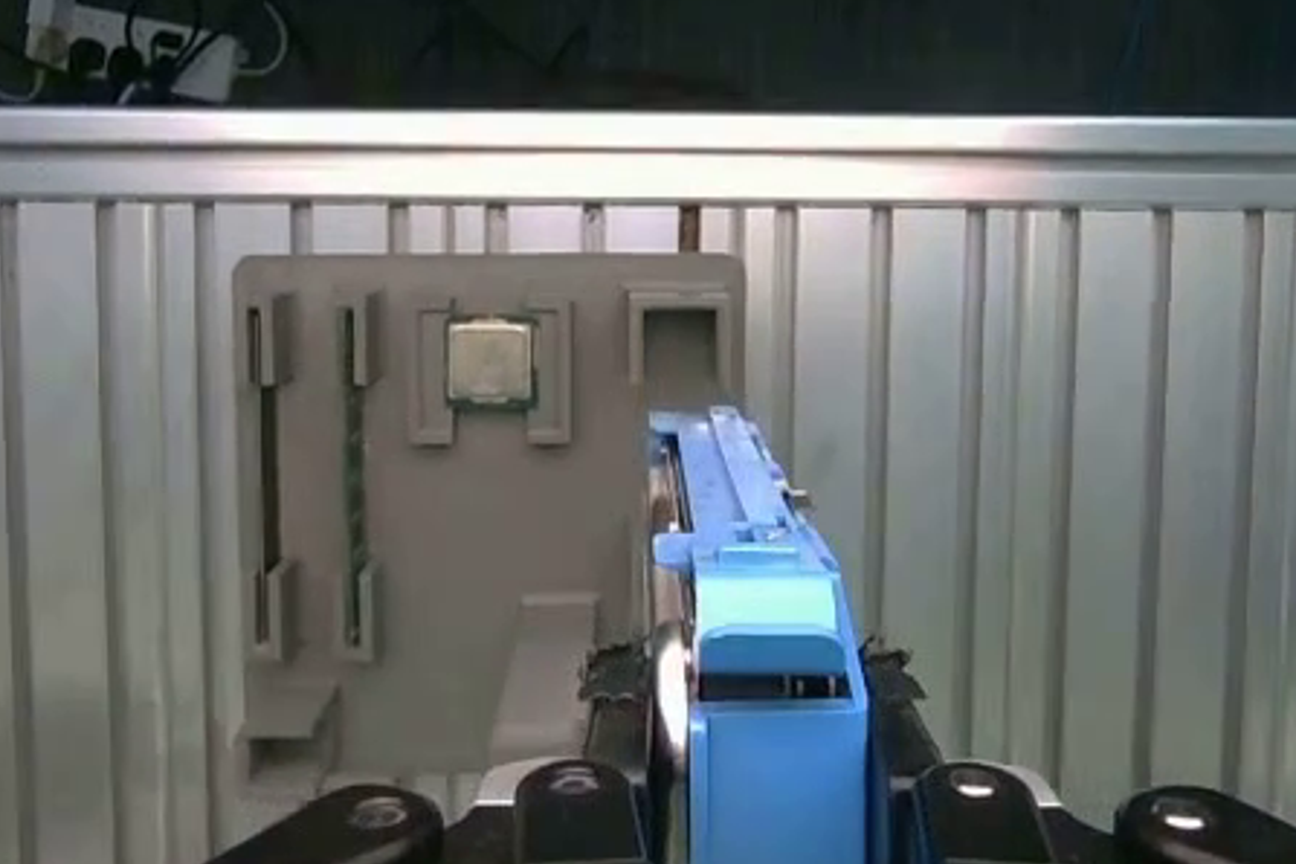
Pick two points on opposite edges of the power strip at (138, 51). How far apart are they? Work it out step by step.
Actual size ≈ 22.6 cm
Endpoints: (30, 14), (233, 84)
Apparent size = √((233 - 30)² + (84 - 14)²) = 215 px
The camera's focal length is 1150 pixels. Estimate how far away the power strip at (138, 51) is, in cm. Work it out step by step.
Distance from the camera = focal length · actual size / apparent size = 1150 · 22.6 / 215 = 120.9 cm
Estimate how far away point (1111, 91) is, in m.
1.283
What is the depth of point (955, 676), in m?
0.485
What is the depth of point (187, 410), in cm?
46.7
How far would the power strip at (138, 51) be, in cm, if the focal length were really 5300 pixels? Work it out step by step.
Distance from the camera = focal length · actual size / apparent size = 5300 · 22.6 / 215 = 557.1 cm
